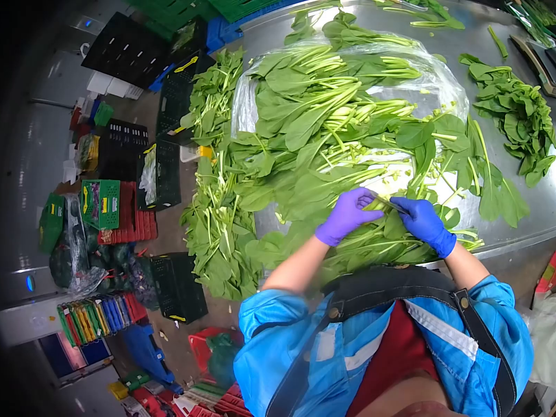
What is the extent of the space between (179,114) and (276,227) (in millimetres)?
1307

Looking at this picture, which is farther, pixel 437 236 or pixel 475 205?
pixel 475 205

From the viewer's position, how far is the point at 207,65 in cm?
101.6

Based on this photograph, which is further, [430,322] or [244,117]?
[244,117]

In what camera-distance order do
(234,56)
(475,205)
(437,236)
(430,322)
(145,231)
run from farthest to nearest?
1. (145,231)
2. (234,56)
3. (475,205)
4. (437,236)
5. (430,322)

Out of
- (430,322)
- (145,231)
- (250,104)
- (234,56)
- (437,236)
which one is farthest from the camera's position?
(145,231)

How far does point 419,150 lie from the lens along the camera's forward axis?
42.9 cm

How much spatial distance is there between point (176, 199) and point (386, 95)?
1746 millimetres

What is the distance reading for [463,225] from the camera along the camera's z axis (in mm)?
404

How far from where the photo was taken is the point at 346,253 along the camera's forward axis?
47.0 cm

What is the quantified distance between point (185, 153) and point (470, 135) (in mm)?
1621

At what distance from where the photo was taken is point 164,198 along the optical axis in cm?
163.0

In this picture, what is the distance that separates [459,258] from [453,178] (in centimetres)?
25.6

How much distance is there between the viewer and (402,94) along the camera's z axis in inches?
18.72

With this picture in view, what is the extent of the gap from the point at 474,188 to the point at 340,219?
409 mm

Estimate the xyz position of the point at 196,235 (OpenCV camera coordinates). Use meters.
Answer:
(-0.372, 0.117, 0.919)

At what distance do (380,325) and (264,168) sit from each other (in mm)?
416

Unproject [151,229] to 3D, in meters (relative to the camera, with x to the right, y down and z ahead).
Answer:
(-1.288, 0.186, 1.882)

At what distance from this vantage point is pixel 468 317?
0.16 meters

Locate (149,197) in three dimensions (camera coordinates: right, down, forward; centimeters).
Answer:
(-117.7, -11.9, 170.2)

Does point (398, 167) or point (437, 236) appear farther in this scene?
point (398, 167)

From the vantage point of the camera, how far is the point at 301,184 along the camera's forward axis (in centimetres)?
52.1

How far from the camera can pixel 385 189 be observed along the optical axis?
19.61 inches
